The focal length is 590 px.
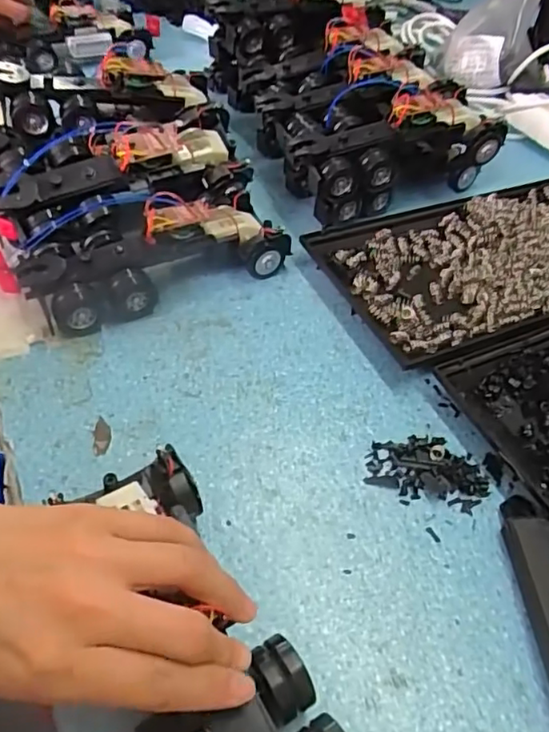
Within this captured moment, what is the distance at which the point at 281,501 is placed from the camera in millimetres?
341

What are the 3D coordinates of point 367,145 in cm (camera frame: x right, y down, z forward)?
(7.9, -18.8, 49.5)

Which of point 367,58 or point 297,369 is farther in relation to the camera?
point 367,58

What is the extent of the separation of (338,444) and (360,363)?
7.1 cm

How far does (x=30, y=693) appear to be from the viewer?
0.656ft

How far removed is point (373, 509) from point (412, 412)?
81 millimetres

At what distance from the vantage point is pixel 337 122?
52.4 cm

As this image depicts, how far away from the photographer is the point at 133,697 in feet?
0.675

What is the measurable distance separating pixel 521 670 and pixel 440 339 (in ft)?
0.713

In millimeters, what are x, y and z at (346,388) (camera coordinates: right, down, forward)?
(50, 15, 400)

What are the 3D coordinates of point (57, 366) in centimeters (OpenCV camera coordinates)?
(-14.4, 0.0, 39.5)

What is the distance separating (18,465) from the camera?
1.133 ft

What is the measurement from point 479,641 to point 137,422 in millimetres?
228

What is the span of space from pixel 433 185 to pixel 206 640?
0.499 metres

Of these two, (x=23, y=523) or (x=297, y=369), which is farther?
(x=297, y=369)

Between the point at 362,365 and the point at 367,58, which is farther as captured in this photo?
the point at 367,58

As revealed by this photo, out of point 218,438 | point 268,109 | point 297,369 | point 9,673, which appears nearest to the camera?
point 9,673

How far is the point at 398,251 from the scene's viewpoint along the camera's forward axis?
1.622 feet

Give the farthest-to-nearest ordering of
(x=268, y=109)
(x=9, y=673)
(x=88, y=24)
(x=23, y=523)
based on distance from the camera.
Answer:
(x=88, y=24), (x=268, y=109), (x=23, y=523), (x=9, y=673)

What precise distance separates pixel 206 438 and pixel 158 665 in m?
0.166

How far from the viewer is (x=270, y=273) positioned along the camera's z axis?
46.7cm

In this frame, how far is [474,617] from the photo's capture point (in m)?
0.304

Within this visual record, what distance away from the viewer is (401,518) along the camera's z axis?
1.113 feet
